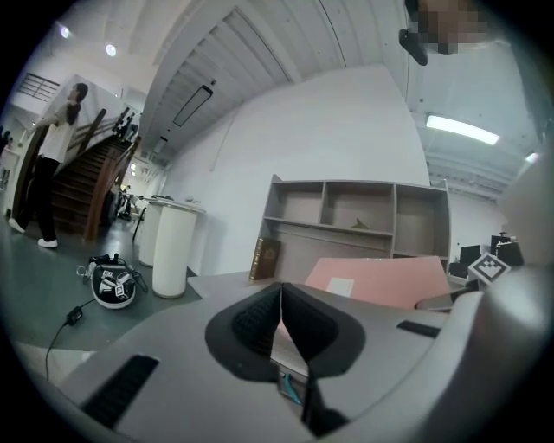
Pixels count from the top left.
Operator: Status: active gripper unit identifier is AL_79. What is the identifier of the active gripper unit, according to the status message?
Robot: The identifier of the active gripper unit is AL_79.
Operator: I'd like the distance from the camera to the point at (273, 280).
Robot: 68.2 cm
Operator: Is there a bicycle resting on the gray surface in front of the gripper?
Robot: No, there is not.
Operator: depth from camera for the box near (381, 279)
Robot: 22.5 cm
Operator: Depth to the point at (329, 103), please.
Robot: 82.4 cm
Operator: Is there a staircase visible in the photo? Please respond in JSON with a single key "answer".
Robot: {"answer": "yes"}
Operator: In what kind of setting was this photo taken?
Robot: The photo was taken indoors, in a room with white walls and ceiling lights.
